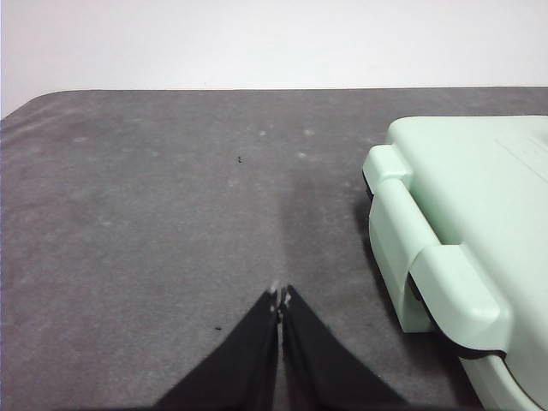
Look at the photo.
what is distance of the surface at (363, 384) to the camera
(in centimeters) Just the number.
7.1
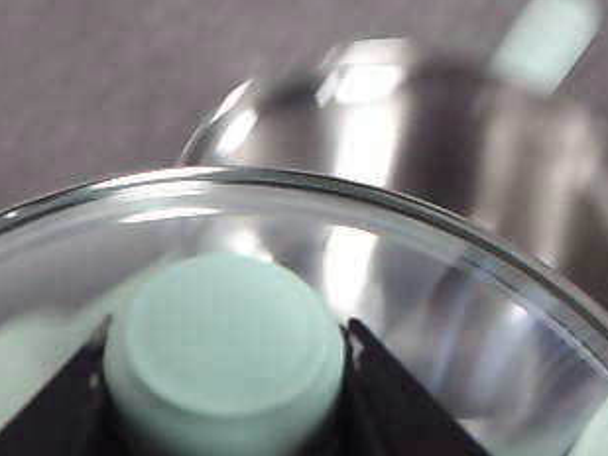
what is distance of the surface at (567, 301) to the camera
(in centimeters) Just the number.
15.6
